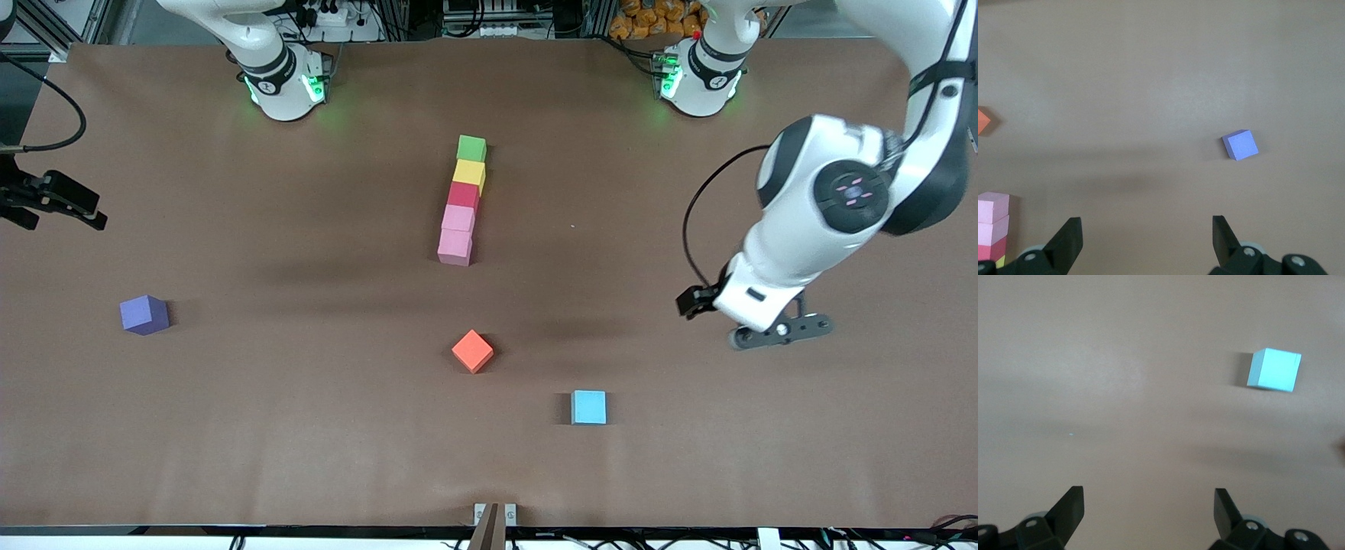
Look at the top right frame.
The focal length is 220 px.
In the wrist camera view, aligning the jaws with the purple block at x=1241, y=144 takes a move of 8 inches right and 0 inches up.
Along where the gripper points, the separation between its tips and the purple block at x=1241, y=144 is 15 inches.
